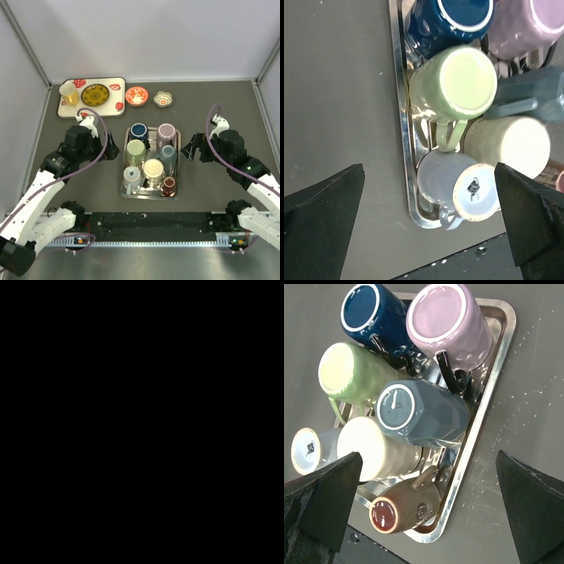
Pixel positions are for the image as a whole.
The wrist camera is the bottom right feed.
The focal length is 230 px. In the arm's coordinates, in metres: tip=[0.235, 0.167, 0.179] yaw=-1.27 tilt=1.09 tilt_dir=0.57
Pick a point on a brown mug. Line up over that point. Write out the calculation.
Brown mug: at (405, 505)
Going straight down, the gripper lands at: (489, 458)
Offset right in the image ≈ -0.083 m
Offset up in the image ≈ -0.055 m
Image right, in the arm's axes = (cos(yaw), sin(yaw)) = (cos(-1.27), sin(-1.27)) = (0.296, -0.955)
Image up, in the arm's axes = (-sin(yaw), cos(yaw)) = (0.955, 0.296)
Move = offset right · image right + offset up · image up = -0.083 · (0.296, -0.955) + (-0.055) · (0.955, 0.296) = (-0.077, 0.063) m
Goal = tip + move = (0.235, 0.167) + (-0.077, 0.063) = (0.158, 0.230) m
Distance to move = √((-0.077)² + 0.063²) = 0.099 m
Lined up before the move (within 0.02 m)? 0.099 ≥ 0.02, so no
